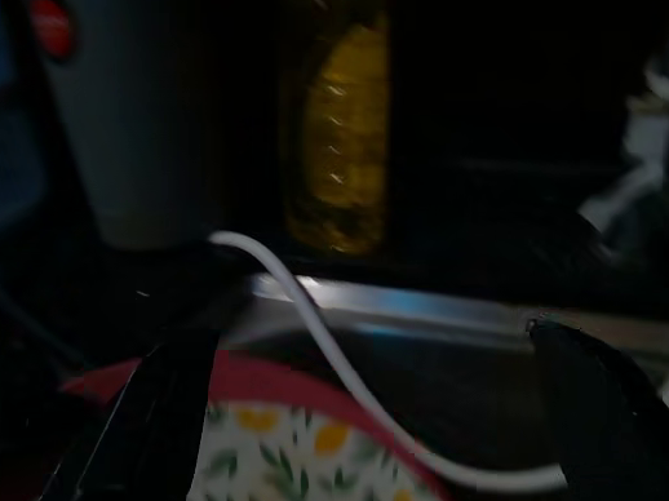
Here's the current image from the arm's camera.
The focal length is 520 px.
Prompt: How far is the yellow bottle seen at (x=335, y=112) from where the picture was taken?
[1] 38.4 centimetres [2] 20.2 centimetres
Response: 1

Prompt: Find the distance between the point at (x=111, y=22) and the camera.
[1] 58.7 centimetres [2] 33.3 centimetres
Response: 2

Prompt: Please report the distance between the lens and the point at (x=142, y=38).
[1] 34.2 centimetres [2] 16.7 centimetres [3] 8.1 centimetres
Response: 1

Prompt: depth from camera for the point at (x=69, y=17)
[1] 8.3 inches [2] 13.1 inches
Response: 2

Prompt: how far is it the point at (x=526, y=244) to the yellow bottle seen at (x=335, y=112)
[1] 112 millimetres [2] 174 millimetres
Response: 2

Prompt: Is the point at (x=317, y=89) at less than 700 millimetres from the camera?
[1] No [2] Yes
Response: 2

